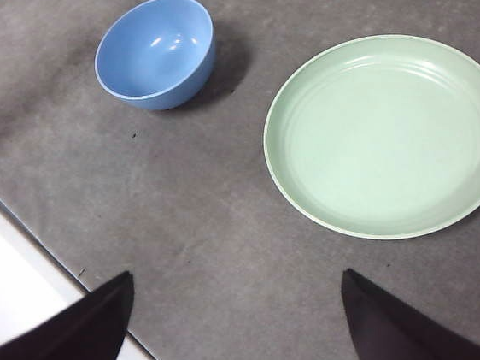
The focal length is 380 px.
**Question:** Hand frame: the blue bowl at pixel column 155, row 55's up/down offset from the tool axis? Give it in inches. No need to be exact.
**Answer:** 2 inches up

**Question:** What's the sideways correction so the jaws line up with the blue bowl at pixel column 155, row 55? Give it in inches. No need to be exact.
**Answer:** 4 inches to the left

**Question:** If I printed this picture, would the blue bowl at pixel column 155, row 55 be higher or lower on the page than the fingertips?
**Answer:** higher

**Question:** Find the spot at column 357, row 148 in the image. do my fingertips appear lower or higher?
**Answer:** lower

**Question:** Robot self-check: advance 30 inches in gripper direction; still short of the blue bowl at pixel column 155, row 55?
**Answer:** no

